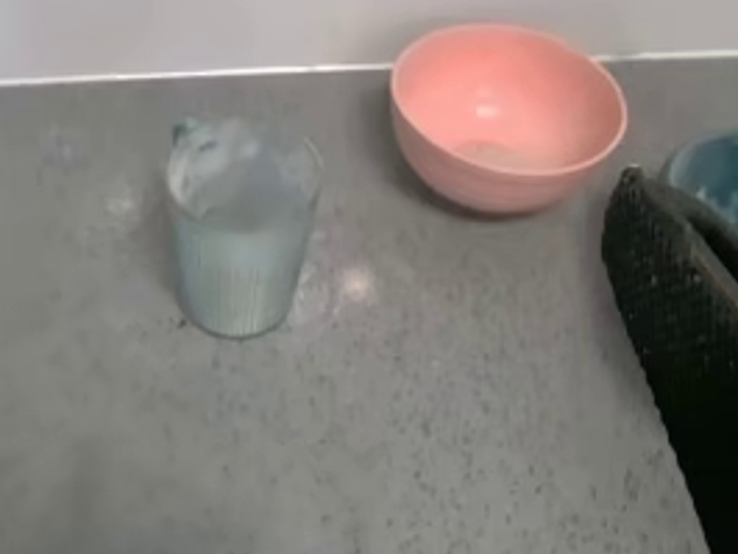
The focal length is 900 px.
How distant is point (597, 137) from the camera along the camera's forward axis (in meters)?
0.601

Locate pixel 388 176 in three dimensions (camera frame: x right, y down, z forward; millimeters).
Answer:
(11, -70, 637)

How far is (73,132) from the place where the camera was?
0.624 m

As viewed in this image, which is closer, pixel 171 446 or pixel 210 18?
pixel 171 446

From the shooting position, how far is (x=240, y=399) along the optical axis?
0.509 metres

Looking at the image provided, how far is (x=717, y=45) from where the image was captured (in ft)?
2.511

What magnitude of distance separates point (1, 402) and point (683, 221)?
44.8 cm

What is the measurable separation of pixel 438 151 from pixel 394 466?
18.8cm

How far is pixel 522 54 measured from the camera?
0.638 meters

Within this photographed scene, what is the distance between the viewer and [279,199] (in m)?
0.507

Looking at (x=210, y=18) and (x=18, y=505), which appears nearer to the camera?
(x=18, y=505)

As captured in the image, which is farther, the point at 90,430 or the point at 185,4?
the point at 185,4

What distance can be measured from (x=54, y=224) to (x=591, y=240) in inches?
13.85

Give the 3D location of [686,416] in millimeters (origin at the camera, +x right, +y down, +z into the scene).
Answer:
(34, 15, 110)

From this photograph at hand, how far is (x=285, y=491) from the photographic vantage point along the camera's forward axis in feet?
1.573

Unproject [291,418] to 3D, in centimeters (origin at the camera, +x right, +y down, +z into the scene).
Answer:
(-4.5, 7.9, 50.7)

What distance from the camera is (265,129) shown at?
0.501 metres

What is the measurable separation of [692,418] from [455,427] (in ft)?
1.367

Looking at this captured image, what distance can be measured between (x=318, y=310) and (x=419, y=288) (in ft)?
0.217

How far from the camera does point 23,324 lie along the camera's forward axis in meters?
0.517

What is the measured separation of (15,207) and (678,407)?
539mm
